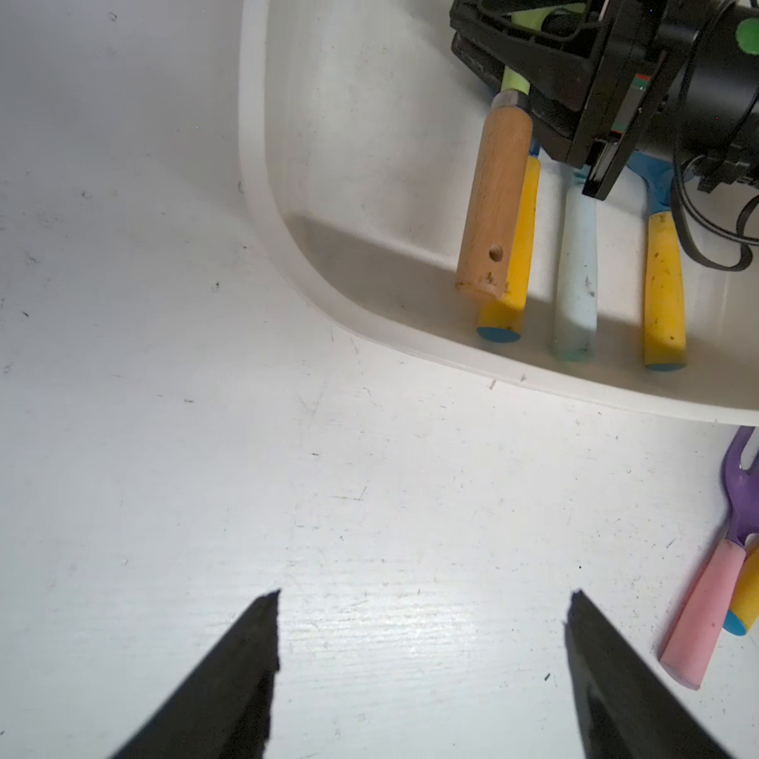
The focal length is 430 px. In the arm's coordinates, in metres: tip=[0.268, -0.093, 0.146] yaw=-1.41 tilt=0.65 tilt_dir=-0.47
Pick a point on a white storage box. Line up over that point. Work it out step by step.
White storage box: pixel (270, 217)
Where the gripper would land: (315, 487)
Error right in the picture ≈ -0.030 m
Error up in the picture ≈ 0.098 m
Picture right, in the arm's axes = (cos(yaw), sin(yaw)) = (cos(-1.41), sin(-1.41)) = (0.160, -0.987)
Picture up, in the arm's axes = (-sin(yaw), cos(yaw)) = (0.987, 0.160)
Move = error right × picture right + error up × picture up = -0.030 × (0.160, -0.987) + 0.098 × (0.987, 0.160) = (0.092, 0.045) m
Target = tip + move = (0.268, -0.093) + (0.092, 0.045) = (0.360, -0.048) m
Length of the move = √(0.092² + 0.045²) = 0.102 m
Already lined up (within 0.02 m)? 0.102 ≥ 0.02, so no
